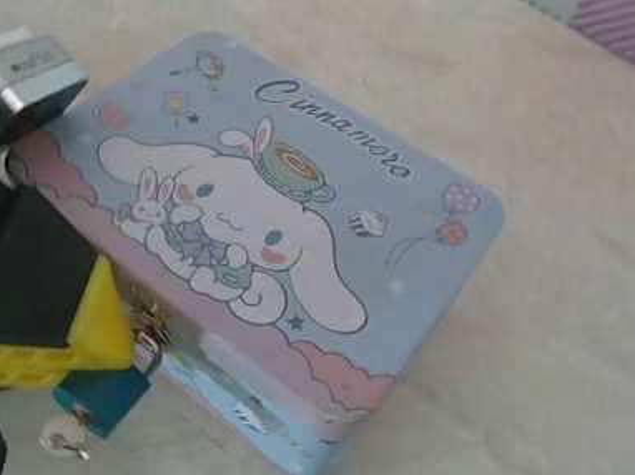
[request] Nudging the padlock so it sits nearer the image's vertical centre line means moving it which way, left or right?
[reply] Right.
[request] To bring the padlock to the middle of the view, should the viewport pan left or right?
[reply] Left.
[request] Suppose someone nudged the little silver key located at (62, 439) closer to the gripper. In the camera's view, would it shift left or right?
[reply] Right.
